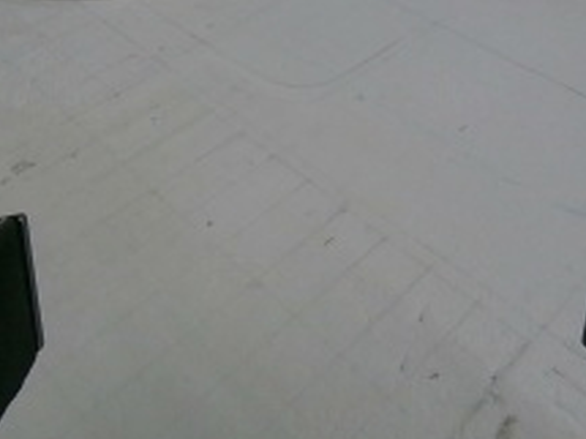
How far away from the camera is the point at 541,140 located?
0.256 metres

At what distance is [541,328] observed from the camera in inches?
7.82

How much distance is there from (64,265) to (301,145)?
10.5 centimetres

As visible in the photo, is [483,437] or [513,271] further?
[513,271]

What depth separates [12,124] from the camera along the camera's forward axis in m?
0.247

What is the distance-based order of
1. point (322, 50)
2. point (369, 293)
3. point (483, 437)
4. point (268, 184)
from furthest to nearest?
point (322, 50) → point (268, 184) → point (369, 293) → point (483, 437)

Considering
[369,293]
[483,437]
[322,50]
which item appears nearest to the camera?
[483,437]

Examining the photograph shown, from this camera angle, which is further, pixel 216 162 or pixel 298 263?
pixel 216 162

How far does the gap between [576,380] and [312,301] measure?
0.275 ft

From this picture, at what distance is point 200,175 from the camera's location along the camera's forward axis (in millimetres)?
234

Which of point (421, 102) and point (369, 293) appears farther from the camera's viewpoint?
point (421, 102)

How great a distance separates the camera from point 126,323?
0.624ft

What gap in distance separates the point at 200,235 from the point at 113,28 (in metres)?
0.144

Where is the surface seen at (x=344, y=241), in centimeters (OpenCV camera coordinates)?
(1.8, 0.8, 21.7)

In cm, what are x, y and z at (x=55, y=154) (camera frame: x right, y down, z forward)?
(-9.8, -2.7, 23.7)

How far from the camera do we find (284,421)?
173mm

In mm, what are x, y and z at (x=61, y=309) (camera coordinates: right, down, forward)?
(-77, 30, 192)

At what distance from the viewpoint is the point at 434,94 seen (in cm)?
27.3

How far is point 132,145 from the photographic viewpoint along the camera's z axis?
9.53 inches

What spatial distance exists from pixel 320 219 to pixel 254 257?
1.18 inches

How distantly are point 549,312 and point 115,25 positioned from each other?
23.8cm

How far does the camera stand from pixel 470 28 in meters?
0.308

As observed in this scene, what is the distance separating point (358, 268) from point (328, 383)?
0.044 meters
